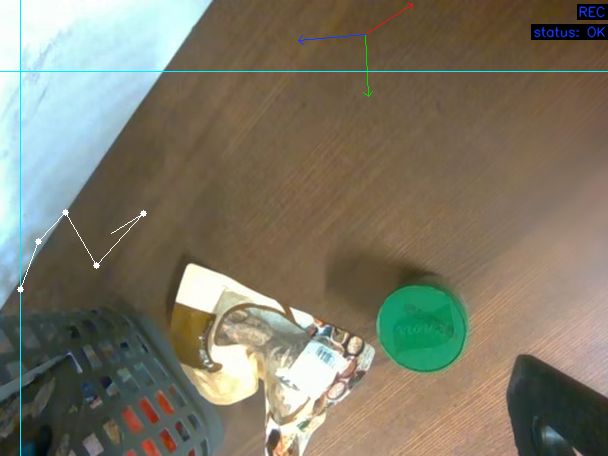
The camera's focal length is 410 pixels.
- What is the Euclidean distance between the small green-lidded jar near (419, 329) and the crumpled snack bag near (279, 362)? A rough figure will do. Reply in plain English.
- About 15 centimeters.
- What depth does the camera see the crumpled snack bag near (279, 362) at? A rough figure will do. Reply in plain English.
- Approximately 39 centimeters.
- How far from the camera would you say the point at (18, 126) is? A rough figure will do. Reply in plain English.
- I'd estimate 42 centimeters.
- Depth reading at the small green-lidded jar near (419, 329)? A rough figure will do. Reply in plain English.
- That's 31 centimeters.
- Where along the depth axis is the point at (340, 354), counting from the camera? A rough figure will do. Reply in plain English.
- About 40 centimeters.
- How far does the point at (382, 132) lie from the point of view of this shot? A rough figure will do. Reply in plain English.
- Around 40 centimeters.
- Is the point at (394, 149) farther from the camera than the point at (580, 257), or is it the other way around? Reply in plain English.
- The point at (394, 149) is the farther one.
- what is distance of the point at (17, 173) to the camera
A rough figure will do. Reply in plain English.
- Roughly 46 centimeters from the viewpoint.
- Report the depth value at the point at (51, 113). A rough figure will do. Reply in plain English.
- Looks like 44 centimeters.
